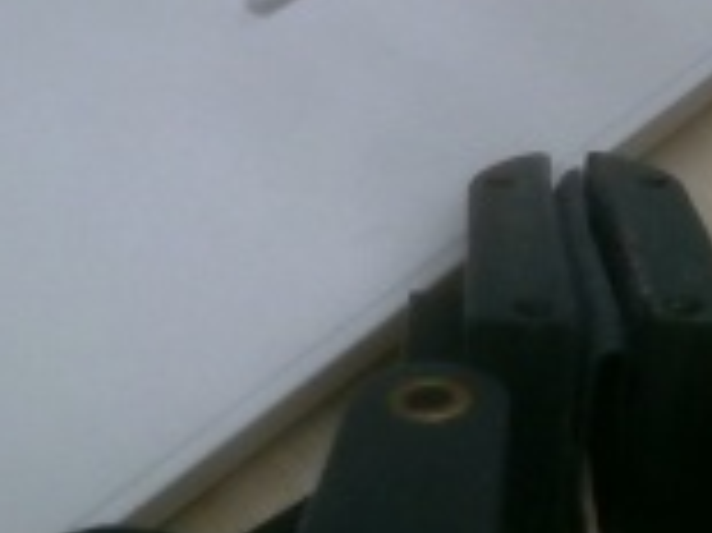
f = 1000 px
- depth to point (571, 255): 3 inches
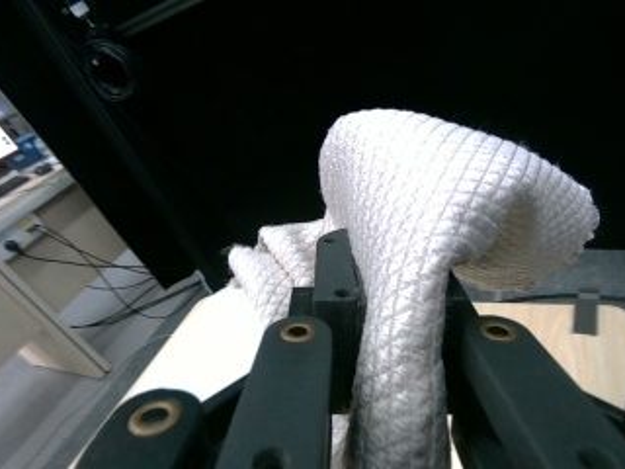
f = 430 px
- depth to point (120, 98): 52 inches
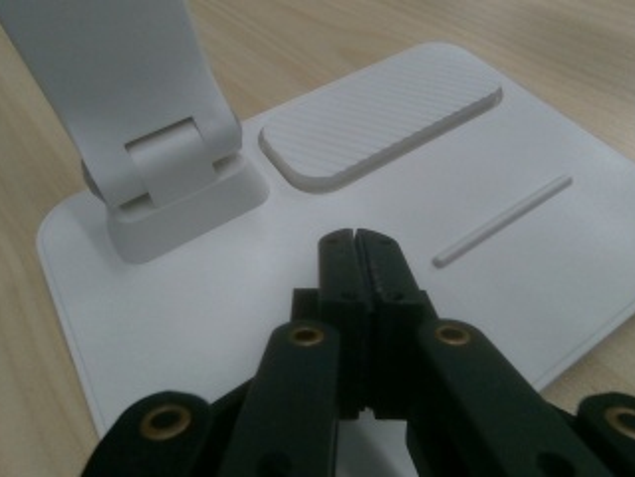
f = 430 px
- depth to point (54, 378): 5 inches
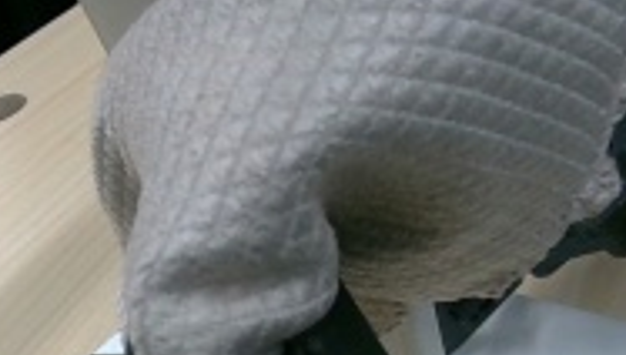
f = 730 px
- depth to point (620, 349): 9 inches
